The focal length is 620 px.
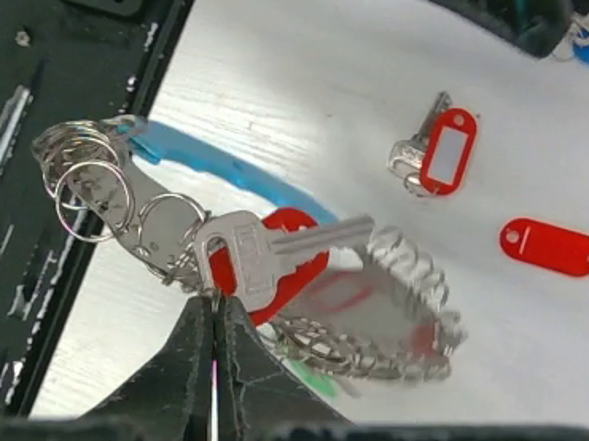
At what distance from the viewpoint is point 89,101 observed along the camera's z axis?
0.359 meters

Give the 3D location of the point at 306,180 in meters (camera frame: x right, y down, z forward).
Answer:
(0.006, -0.022, 0.346)

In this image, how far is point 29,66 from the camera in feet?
1.194

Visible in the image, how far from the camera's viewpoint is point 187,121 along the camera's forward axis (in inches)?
14.03

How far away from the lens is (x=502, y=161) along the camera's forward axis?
34.2 centimetres

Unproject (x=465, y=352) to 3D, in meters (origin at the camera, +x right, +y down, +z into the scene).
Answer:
(0.087, 0.068, 0.326)

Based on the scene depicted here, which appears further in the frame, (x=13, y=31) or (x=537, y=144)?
(x=13, y=31)

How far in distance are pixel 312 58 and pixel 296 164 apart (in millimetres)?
63

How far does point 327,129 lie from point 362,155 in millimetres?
24

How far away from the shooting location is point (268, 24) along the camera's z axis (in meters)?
0.363

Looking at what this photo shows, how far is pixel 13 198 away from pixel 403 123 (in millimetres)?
228

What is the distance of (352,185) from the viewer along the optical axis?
0.345 metres

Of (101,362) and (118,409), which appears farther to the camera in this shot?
(101,362)

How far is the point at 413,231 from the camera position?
13.33 inches

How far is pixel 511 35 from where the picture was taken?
0.568ft

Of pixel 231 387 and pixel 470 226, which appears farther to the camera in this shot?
pixel 470 226

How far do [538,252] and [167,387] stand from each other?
0.281m

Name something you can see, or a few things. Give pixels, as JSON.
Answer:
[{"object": "red-tagged key", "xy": [265, 253]}]
